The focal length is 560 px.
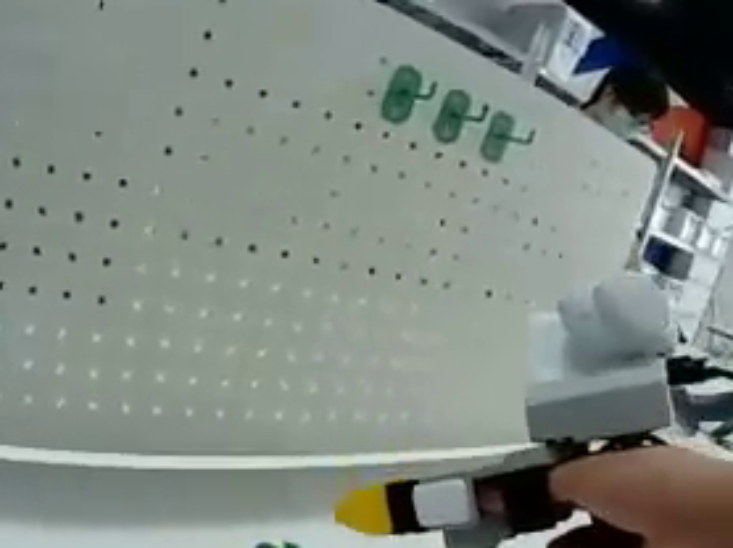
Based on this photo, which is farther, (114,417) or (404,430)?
(404,430)

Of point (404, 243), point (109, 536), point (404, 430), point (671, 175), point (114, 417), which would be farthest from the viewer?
point (671, 175)

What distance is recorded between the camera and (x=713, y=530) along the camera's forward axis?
0.544 feet

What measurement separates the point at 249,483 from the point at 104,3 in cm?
35.7

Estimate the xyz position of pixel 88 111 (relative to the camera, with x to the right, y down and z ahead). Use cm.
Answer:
(-18.4, -10.1, 31.5)

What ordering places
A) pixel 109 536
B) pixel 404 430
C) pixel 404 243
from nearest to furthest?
pixel 109 536 < pixel 404 243 < pixel 404 430

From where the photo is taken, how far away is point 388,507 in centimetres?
26.2

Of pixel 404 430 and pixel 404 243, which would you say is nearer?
pixel 404 243

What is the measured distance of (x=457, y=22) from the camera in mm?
2489

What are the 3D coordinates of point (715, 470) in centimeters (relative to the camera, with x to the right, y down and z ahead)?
(13.4, 7.9, 17.8)

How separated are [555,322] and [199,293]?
9.91 inches

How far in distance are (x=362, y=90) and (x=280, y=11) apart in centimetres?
8.7

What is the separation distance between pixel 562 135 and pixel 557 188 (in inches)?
2.07

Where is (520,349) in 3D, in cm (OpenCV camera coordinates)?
(15.8, 7.8, 55.6)

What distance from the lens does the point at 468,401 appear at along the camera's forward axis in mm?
541

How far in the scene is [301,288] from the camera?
424mm

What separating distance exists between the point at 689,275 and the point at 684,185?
0.803 metres

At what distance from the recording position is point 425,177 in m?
0.443

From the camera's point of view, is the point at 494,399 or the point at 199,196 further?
the point at 494,399

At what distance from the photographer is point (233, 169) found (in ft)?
1.222

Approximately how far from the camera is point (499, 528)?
23.3 cm

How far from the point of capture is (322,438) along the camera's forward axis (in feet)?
1.548

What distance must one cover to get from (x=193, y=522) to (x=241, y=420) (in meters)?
0.098
